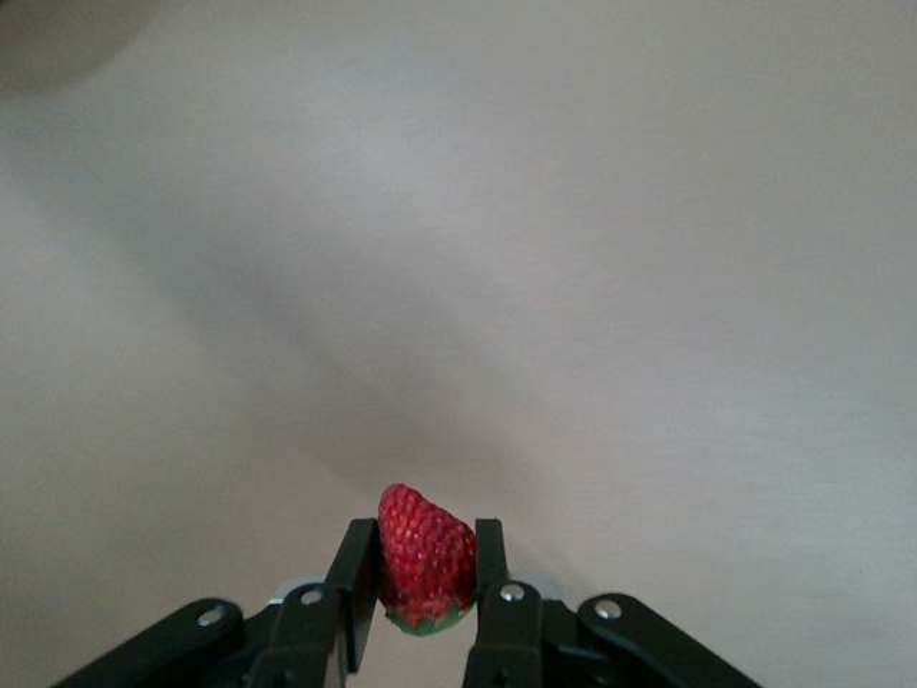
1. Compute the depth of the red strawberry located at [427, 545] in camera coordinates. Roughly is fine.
14 centimetres
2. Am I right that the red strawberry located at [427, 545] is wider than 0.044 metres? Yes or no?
no
